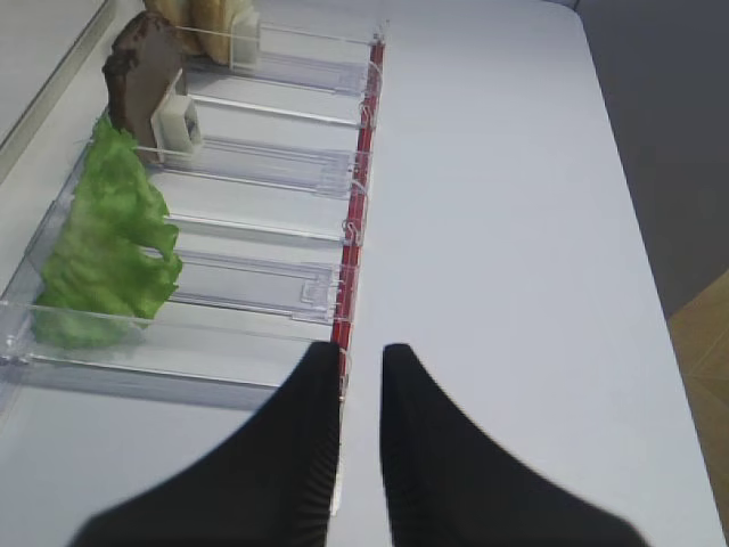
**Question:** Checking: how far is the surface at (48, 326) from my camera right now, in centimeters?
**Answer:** Around 28.8 centimeters.

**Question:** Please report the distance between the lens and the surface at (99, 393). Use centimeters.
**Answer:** Around 28.7 centimeters.

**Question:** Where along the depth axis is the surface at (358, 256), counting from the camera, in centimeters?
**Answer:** Around 35.7 centimeters.

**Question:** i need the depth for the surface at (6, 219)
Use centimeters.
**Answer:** Around 34.4 centimeters.

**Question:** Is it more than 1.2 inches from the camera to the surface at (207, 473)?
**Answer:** Yes.

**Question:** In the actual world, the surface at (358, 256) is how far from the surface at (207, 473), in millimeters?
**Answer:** Around 291 millimeters.

